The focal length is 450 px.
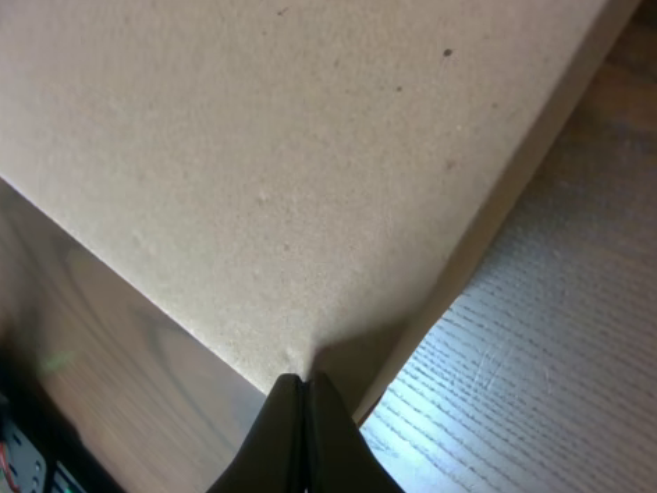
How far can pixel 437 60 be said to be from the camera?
0.264 feet

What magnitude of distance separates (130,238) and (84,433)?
35.8cm

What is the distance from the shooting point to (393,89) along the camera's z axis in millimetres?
84

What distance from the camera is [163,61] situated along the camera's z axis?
0.334 ft

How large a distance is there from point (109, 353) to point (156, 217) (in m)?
0.283

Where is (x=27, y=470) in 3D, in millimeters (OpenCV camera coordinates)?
(-268, 199, 383)

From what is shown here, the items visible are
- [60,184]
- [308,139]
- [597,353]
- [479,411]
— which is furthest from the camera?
[479,411]

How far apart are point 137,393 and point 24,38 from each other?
0.277 m

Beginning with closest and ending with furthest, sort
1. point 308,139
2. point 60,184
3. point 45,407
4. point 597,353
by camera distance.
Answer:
point 308,139 → point 60,184 → point 597,353 → point 45,407

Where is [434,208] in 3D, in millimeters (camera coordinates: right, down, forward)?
(19, -7, 83)

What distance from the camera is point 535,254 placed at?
0.614ft

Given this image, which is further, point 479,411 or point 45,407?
point 45,407

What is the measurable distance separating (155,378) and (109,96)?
258mm

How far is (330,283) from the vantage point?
0.296 feet

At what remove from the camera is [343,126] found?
0.087 m

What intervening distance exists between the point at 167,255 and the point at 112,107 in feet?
0.132

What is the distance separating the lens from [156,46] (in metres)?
0.102

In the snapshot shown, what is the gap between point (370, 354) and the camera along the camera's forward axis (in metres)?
0.088

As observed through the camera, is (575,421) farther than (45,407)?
No

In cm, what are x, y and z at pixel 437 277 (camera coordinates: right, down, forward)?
(2.0, 0.6, 8.3)

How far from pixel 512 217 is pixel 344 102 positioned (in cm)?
12.5

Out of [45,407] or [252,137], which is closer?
[252,137]

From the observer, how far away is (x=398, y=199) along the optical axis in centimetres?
8.5
